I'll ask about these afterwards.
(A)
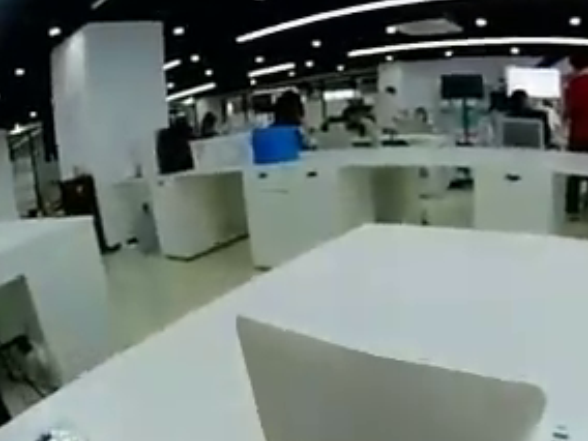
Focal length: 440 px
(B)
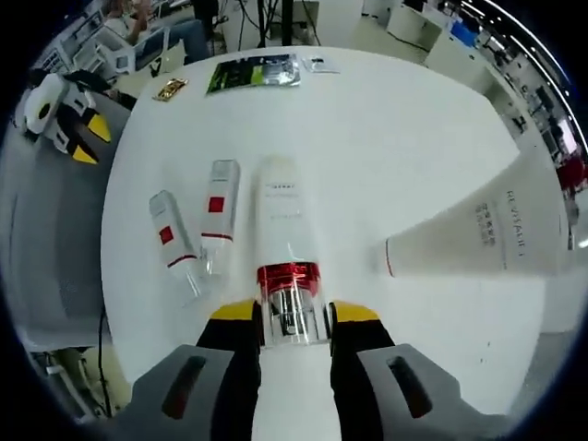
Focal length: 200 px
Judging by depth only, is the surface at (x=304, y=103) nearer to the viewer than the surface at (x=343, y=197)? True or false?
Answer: false
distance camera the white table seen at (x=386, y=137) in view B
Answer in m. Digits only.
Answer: 0.24
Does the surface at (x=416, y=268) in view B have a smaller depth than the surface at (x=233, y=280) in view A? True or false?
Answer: true
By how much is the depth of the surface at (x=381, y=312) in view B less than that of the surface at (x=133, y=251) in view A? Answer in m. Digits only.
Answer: 4.16
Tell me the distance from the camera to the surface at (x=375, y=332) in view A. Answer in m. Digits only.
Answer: 0.46
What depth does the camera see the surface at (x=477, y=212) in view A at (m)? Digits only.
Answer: 2.02
